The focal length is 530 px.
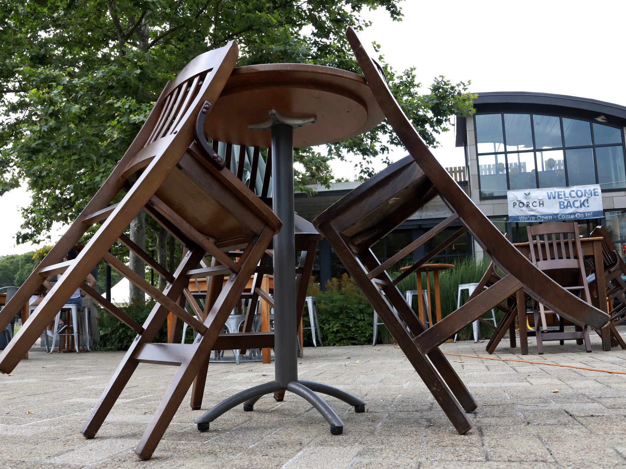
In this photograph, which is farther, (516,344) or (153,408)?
(516,344)

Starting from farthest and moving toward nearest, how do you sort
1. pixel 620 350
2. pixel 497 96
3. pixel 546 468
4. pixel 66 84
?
pixel 497 96 > pixel 66 84 > pixel 620 350 > pixel 546 468

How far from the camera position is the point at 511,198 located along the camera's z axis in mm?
14468

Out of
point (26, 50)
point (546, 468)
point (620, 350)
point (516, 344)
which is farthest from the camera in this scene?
point (26, 50)

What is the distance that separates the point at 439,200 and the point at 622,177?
4.94 m

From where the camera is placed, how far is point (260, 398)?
7.75ft

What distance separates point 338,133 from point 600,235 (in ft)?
12.8

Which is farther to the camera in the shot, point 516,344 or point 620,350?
point 516,344

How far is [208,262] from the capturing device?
9.96ft

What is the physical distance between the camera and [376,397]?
7.83 feet

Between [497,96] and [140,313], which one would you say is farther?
[497,96]

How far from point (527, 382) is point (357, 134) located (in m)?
1.55

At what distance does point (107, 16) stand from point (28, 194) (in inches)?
252

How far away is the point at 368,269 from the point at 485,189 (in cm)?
1391

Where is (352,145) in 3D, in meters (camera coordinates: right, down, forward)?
(0.71, -1.63, 9.59)

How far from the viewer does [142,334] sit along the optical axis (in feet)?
5.77

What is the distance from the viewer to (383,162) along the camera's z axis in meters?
10.7

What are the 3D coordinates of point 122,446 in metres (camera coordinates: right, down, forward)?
(-0.55, 0.61, 1.52)

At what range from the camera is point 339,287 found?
950cm

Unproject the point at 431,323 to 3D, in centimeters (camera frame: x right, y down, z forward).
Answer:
(155, 116, 692)

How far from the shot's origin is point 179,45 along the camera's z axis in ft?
30.6

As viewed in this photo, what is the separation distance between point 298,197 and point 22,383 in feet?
38.6

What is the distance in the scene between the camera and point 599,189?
1438 cm
